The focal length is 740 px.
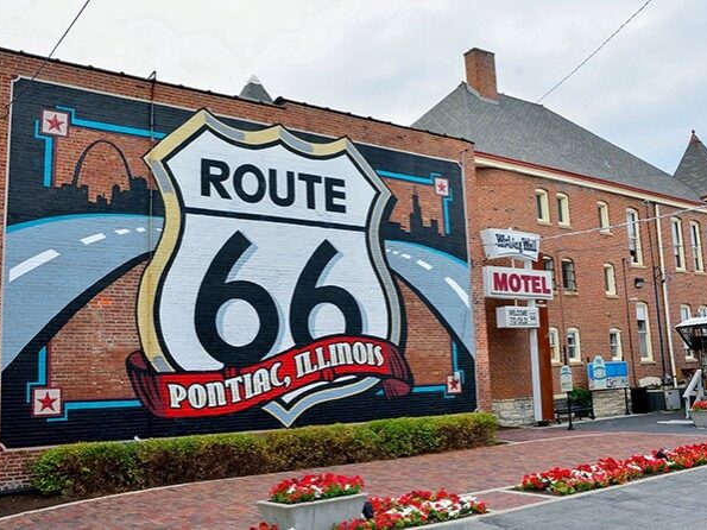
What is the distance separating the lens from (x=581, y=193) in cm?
2762

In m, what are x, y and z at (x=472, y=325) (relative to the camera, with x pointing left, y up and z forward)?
(-3.14, -1.58, 19.57)

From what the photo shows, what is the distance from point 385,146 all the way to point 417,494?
34.6 ft

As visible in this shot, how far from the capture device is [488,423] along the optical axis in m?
17.9

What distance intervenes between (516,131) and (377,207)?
12.0 meters

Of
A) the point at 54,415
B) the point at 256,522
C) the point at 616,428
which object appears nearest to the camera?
the point at 256,522

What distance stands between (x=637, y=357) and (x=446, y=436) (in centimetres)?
1450

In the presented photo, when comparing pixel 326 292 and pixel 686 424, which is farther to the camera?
pixel 686 424

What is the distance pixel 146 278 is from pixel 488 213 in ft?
41.7

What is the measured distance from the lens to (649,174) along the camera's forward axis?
3329 centimetres

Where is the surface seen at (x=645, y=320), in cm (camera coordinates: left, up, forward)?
(-1161, -219, 2947)

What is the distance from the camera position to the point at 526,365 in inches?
922

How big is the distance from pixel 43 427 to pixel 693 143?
115 ft

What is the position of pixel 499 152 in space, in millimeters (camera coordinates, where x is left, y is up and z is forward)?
(-4990, 3834, 25329)

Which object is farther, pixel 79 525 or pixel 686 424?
pixel 686 424

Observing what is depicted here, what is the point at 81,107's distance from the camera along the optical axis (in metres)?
14.1

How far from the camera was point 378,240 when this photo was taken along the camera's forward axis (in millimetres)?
18033

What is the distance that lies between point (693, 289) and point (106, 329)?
26337mm

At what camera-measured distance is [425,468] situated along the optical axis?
1448 cm

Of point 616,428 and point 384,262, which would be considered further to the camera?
point 616,428

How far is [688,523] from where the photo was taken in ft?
28.8

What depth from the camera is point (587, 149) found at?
3119 centimetres

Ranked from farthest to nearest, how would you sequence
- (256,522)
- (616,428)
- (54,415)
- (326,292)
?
(616,428) → (326,292) → (54,415) → (256,522)
